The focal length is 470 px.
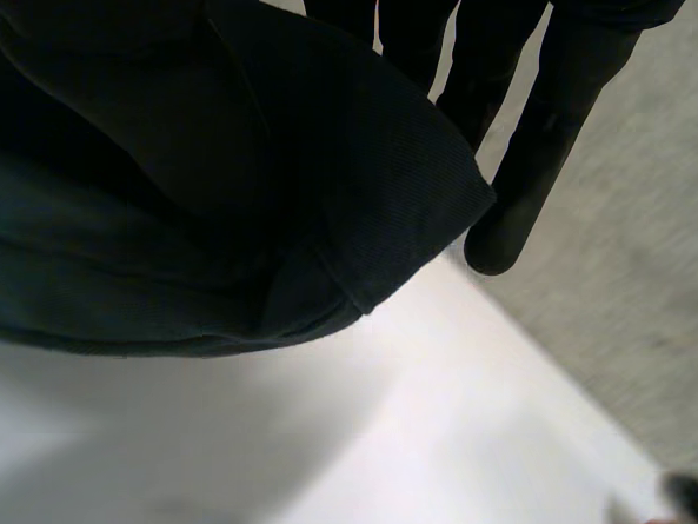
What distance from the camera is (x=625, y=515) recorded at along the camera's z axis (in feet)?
1.240

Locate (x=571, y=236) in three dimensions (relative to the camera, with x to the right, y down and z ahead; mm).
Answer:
(269, -31, 559)

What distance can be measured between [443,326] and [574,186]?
0.875ft

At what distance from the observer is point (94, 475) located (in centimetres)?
14.9

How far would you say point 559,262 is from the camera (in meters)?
0.568

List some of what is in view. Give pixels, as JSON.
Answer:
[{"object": "hem", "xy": [424, 217]}]

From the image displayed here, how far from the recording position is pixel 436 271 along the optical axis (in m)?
0.543

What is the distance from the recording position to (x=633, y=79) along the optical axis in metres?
0.512

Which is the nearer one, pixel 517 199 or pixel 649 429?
pixel 517 199

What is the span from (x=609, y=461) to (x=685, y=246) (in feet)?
0.817

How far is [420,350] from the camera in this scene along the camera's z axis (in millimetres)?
362

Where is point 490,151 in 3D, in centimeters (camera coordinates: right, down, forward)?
(18.0, -14.1, 59.1)

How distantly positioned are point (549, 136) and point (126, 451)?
169 millimetres

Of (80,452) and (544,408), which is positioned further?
(544,408)

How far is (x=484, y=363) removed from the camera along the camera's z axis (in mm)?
425

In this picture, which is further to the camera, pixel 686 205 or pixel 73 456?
pixel 686 205

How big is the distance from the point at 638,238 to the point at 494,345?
0.217 meters

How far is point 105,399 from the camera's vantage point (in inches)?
6.71
